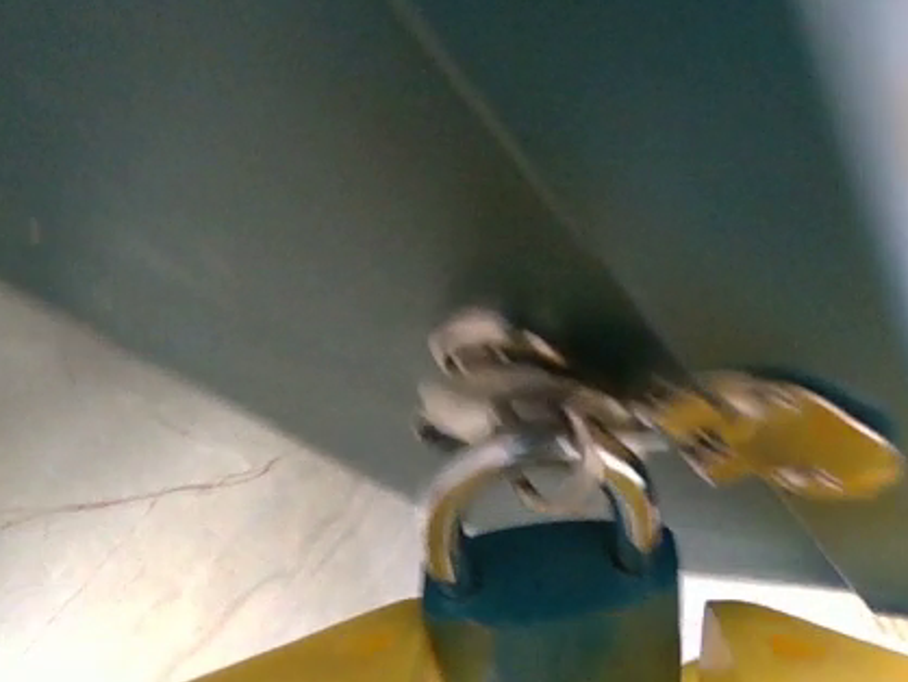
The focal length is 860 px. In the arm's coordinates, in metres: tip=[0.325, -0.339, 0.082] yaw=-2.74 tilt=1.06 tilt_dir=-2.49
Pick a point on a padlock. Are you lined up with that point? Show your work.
Padlock: at (550, 620)
Going straight down, the gripper lands at: (576, 647)
Error right in the picture ≈ -0.011 m
Error up in the picture ≈ 0.010 m
Picture right, in the arm's axes = (cos(yaw), sin(yaw)) = (cos(-2.74), sin(-2.74)) = (-0.920, -0.391)
Picture up, in the arm's axes = (-sin(yaw), cos(yaw)) = (0.391, -0.920)
Move = error right × picture right + error up × picture up = -0.011 × (-0.920, -0.391) + 0.010 × (0.391, -0.920) = (0.014, -0.005) m
Goal = tip + move = (0.325, -0.339) + (0.014, -0.005) = (0.339, -0.344) m
Distance to move = √(0.014² + (-0.005)²) = 0.015 m
Lined up (within 0.02 m)? 0.015 < 0.02, so yes
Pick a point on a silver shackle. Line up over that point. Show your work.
Silver shackle: at (511, 452)
Going straight down, the gripper lands at: (576, 647)
Error right in the picture ≈ -0.014 m
Error up in the picture ≈ 0.028 m
Picture right, in the arm's axes = (cos(yaw), sin(yaw)) = (cos(-2.74), sin(-2.74)) = (-0.920, -0.391)
Picture up, in the arm's axes = (-sin(yaw), cos(yaw)) = (0.391, -0.920)
Move = error right × picture right + error up × picture up = -0.014 × (-0.920, -0.391) + 0.028 × (0.391, -0.920) = (0.024, -0.020) m
Goal = tip + move = (0.325, -0.339) + (0.024, -0.020) = (0.349, -0.359) m
Distance to move = √(0.024² + (-0.020)²) = 0.031 m
Lined up before the move (within 0.02 m)? 0.031 ≥ 0.02, so no
